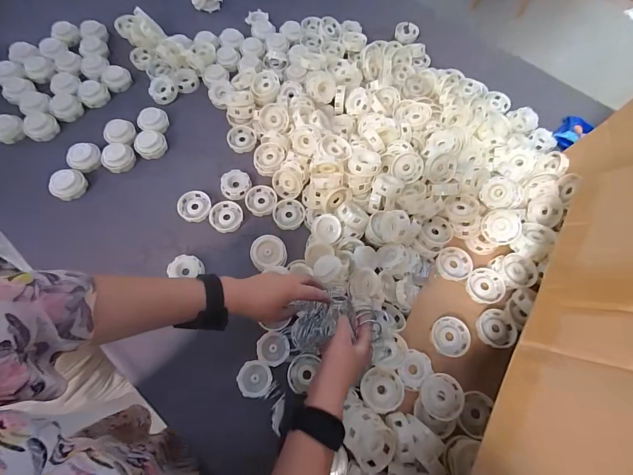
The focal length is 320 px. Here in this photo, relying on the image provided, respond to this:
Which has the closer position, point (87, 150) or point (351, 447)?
point (351, 447)

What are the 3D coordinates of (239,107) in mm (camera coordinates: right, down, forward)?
(-159, -268, 659)

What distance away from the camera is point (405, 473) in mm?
417

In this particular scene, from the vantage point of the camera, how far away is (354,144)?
0.61m

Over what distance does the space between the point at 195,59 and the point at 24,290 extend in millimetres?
620

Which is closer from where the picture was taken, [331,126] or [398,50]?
[331,126]

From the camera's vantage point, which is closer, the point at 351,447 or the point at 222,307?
the point at 222,307

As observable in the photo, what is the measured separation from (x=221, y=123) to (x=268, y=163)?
158mm

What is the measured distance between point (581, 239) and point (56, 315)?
1.850ft

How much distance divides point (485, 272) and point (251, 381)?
43.4 centimetres

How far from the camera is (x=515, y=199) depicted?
56.5 cm

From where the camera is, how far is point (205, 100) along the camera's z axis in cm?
71.0

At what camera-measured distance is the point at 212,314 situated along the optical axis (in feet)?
1.26

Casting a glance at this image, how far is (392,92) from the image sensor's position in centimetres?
68.0

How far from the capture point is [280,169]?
2.009 ft

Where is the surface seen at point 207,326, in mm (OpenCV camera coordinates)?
(-137, 111, 401)

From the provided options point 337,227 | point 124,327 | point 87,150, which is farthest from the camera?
point 87,150

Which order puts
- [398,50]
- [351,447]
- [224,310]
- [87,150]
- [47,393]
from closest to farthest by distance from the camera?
[47,393]
[224,310]
[351,447]
[87,150]
[398,50]

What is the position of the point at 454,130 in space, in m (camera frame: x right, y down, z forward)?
(0.282, -0.219, 0.652)

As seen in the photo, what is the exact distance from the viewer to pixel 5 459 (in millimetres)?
212

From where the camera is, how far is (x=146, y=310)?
0.35 meters

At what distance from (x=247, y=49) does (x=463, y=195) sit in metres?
0.58

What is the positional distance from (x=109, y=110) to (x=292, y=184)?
0.44m
